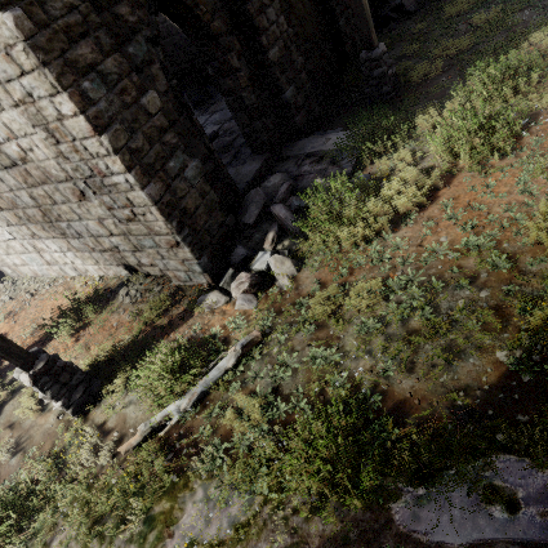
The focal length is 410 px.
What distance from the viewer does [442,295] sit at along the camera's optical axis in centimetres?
562

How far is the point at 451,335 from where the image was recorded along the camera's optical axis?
509 cm

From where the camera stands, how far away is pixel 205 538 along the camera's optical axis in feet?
16.2

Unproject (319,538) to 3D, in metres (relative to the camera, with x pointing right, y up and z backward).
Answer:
(0.49, -2.82, -4.31)

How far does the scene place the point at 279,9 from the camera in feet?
32.7

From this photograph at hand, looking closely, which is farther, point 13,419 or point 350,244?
point 13,419

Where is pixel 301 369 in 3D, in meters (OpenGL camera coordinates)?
(0.42, -1.40, -5.97)

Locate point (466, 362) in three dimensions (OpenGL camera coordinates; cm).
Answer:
(236, -109, -483)

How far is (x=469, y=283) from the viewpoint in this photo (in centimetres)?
555

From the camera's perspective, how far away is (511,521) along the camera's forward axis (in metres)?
3.56

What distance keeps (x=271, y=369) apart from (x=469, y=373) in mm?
2832

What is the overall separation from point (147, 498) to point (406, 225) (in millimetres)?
5691

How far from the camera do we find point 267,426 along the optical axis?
18.0 ft

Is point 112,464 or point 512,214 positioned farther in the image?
point 112,464

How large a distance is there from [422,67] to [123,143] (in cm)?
876

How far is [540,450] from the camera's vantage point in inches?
151

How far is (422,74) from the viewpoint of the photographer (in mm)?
10695

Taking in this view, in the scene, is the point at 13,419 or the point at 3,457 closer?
the point at 3,457

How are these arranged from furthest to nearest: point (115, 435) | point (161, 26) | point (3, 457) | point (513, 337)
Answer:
point (161, 26), point (3, 457), point (115, 435), point (513, 337)

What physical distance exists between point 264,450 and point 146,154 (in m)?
4.96

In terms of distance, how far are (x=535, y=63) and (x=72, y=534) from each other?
11977 mm

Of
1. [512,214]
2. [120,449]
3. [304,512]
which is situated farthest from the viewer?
[120,449]

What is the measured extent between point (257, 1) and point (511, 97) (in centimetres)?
582
